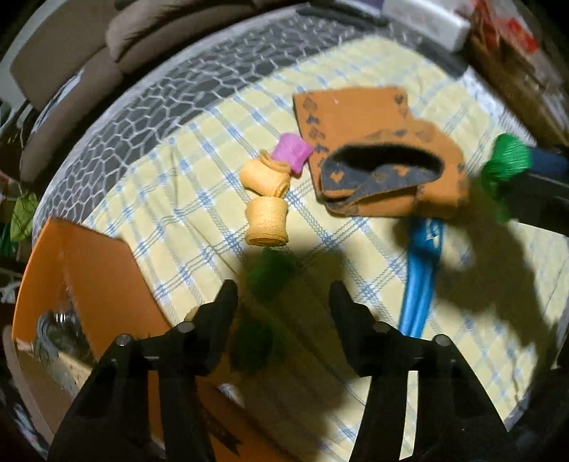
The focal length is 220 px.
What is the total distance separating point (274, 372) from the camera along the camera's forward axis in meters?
0.135

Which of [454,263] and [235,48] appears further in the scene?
[235,48]

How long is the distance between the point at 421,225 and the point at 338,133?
106 millimetres

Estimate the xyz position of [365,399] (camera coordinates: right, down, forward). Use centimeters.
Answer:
(6.3, 12.9, 12.0)

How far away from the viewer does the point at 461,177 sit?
0.141m

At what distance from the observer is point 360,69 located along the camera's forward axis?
0.208 metres

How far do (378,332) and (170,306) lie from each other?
155 millimetres

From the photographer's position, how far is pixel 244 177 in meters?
0.161

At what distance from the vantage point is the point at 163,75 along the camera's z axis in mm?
254

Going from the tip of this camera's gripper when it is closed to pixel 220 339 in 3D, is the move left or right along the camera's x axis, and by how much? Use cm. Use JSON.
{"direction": "left", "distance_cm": 2.5}

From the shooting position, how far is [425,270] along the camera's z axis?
0.141 metres

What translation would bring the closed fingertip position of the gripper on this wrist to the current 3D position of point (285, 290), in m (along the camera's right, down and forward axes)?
(0.002, 0.009, 0.023)

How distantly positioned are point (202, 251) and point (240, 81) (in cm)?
20.5

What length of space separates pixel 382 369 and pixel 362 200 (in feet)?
0.374

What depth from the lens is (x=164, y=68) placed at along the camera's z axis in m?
0.262

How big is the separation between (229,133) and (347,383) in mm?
241

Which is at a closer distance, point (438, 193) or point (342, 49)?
point (438, 193)

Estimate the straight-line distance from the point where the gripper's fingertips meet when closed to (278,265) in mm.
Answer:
26

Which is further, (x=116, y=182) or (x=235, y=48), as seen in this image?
(x=235, y=48)

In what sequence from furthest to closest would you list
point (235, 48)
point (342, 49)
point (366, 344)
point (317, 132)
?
point (235, 48), point (342, 49), point (317, 132), point (366, 344)

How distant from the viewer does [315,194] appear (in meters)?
0.167

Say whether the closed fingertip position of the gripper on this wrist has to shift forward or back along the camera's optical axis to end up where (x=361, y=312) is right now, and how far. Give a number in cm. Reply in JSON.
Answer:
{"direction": "back", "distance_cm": 4.3}

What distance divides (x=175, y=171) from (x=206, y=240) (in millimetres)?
81

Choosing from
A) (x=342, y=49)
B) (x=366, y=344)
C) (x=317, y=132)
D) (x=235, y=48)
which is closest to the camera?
(x=366, y=344)

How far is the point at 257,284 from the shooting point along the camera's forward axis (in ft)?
0.499

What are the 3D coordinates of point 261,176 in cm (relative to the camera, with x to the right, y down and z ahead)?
(-1.6, -3.9, 15.6)

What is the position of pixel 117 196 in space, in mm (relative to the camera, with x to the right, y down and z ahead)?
(-185, -37, 193)
